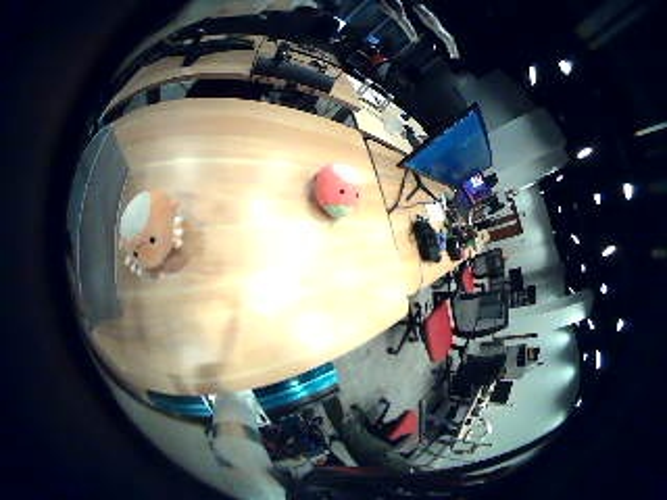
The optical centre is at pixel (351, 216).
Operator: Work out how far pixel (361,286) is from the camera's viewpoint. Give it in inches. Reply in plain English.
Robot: Pixel (361,286) lies at roughly 15.4 in from the camera.
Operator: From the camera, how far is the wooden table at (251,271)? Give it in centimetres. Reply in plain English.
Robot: The z-distance from the camera to the wooden table at (251,271) is 26.0 cm.
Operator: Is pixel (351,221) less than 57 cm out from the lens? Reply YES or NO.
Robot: YES
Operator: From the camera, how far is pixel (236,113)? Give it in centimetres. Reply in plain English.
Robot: Pixel (236,113) lies at roughly 31.6 cm from the camera.
